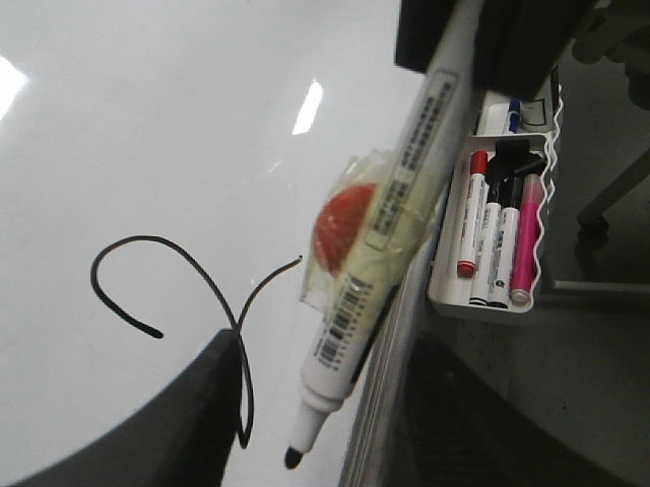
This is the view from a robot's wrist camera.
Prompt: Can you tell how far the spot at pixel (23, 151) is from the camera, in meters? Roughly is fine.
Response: It's 0.24 meters away.

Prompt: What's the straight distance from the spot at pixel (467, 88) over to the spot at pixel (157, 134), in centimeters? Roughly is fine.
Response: About 20 centimeters, straight-line.

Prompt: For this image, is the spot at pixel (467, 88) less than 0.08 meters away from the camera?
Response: no

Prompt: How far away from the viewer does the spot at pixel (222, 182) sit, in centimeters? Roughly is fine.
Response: About 27 centimeters from the camera.

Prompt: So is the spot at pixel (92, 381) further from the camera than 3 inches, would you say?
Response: yes

